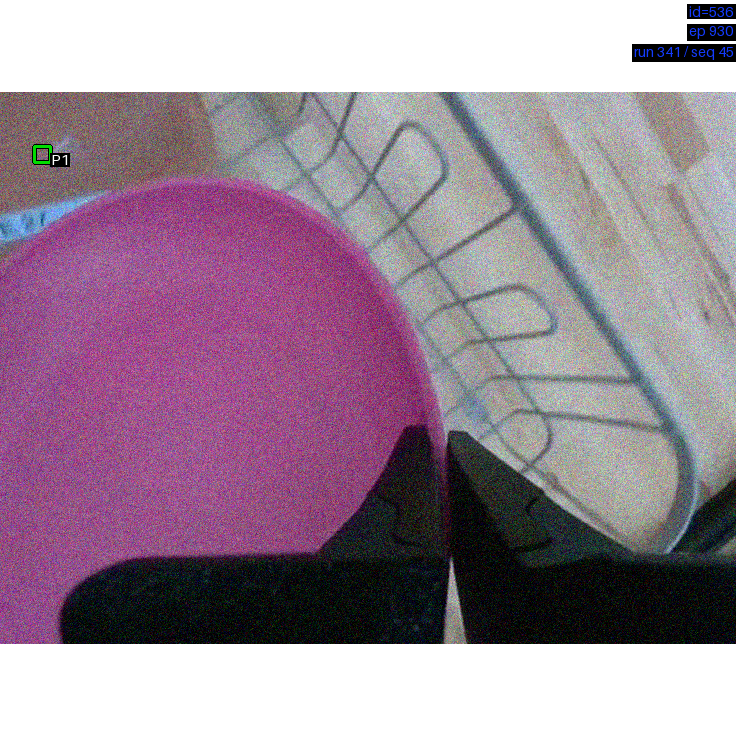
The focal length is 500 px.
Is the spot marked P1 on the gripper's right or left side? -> left
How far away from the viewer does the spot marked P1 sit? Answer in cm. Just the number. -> 26.8
